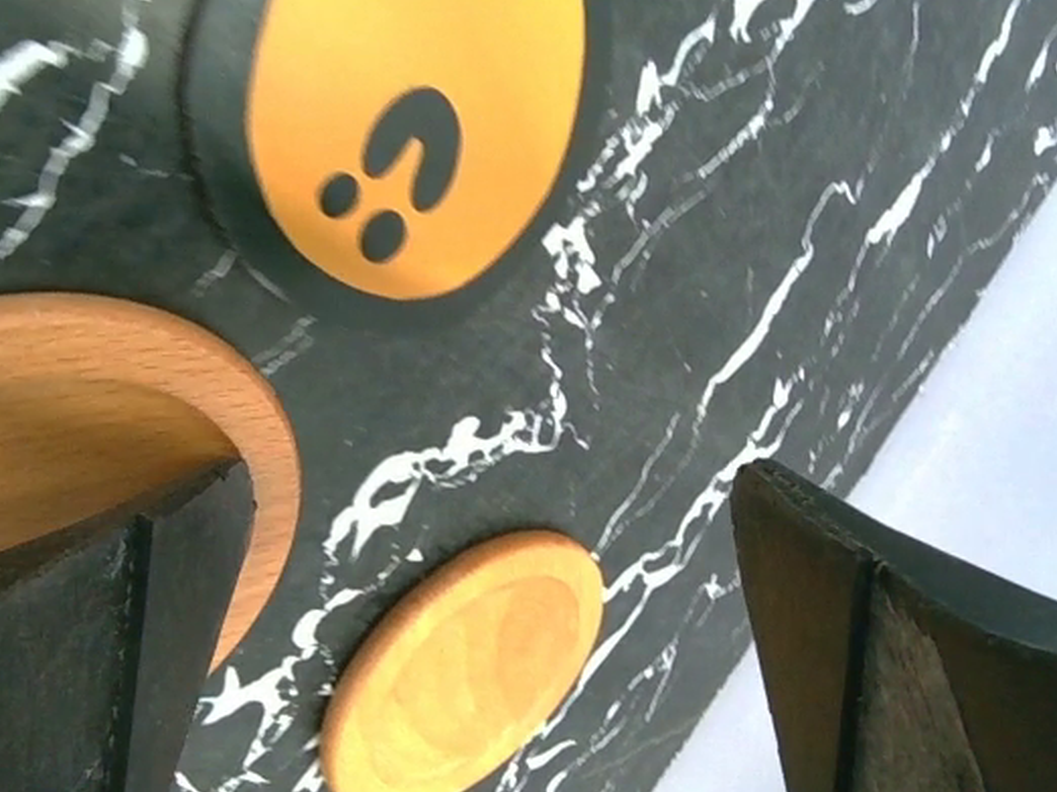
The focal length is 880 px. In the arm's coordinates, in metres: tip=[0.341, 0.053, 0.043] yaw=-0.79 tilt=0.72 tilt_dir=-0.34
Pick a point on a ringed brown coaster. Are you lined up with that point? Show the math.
Ringed brown coaster: at (464, 671)
Spot straight below the gripper: (374, 384)
Offset right in the image ≈ 0.014 m
Offset up in the image ≈ -0.093 m
Image right, in the arm's axes = (cos(yaw), sin(yaw)) = (cos(-0.79), sin(-0.79)) = (0.704, -0.710)
Image up, in the arm's axes = (-sin(yaw), cos(yaw)) = (0.710, 0.704)
Move = offset right × image right + offset up × image up = 0.014 × (0.704, -0.710) + (-0.093) × (0.710, 0.704) = (-0.056, -0.075) m
Target = tip + move = (0.341, 0.053) + (-0.056, -0.075) = (0.285, -0.022) m
Length of the move = √((-0.056)² + (-0.075)²) = 0.094 m
Lined up (within 0.02 m)? 0.094 ≥ 0.02, so no
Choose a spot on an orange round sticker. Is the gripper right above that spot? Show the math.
Orange round sticker: at (422, 29)
Spot straight below the gripper: (374, 384)
Offset right in the image ≈ 0.015 m
Offset up in the image ≈ 0.066 m
Image right, in the arm's axes = (cos(yaw), sin(yaw)) = (cos(-0.79), sin(-0.79)) = (0.704, -0.710)
Image up, in the arm's axes = (-sin(yaw), cos(yaw)) = (0.710, 0.704)
Move = offset right × image right + offset up × image up = 0.015 × (0.704, -0.710) + 0.066 × (0.710, 0.704) = (0.057, 0.036) m
Target = tip + move = (0.341, 0.053) + (0.057, 0.036) = (0.398, 0.089) m
Length of the move = √(0.057² + 0.036²) = 0.067 m
Lined up (within 0.02 m)? 0.067 ≥ 0.02, so no
